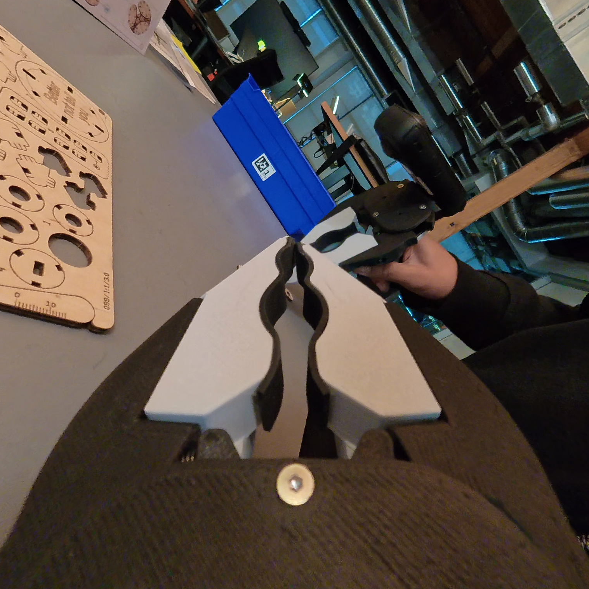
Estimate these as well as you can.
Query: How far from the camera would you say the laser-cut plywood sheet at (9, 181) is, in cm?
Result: Maybe 12.7 centimeters.
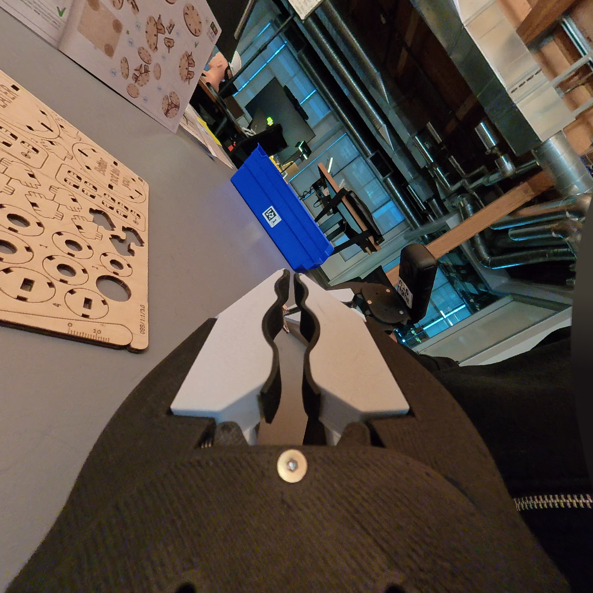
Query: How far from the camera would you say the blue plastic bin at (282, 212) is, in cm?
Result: Maybe 56.9 centimeters.
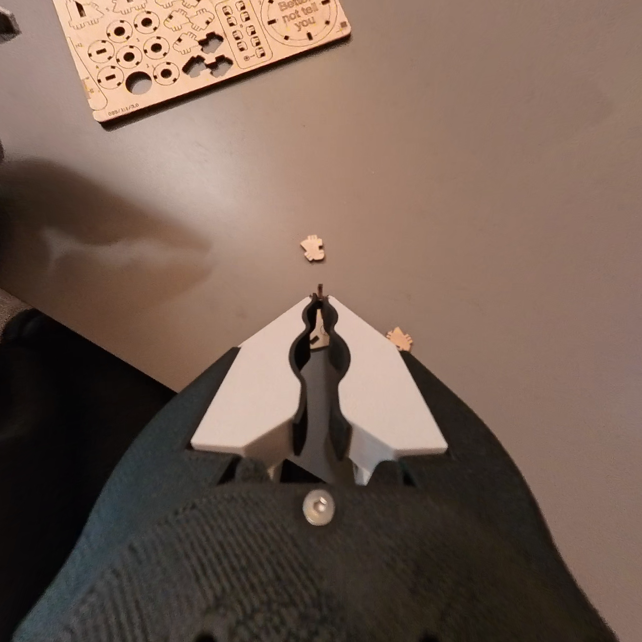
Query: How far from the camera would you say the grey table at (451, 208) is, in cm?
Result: Maybe 18.0 centimeters.
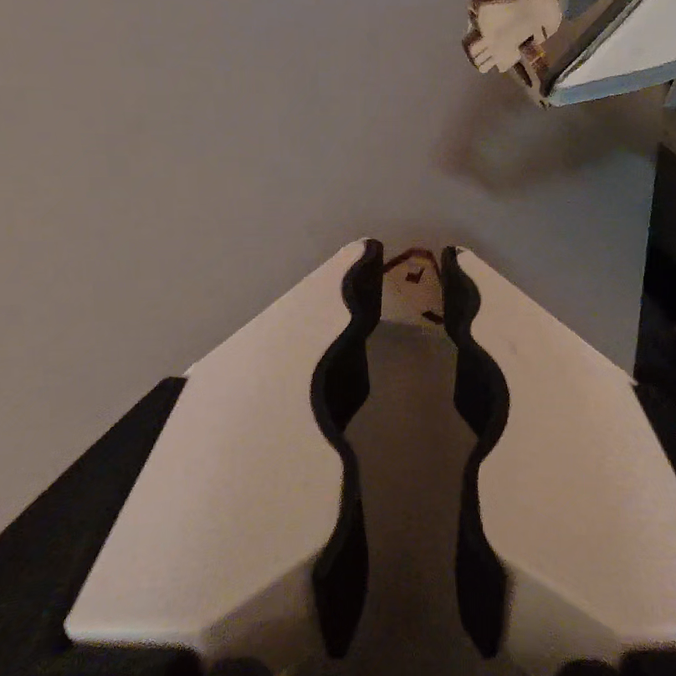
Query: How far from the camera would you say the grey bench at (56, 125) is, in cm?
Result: Maybe 17.6 centimeters.
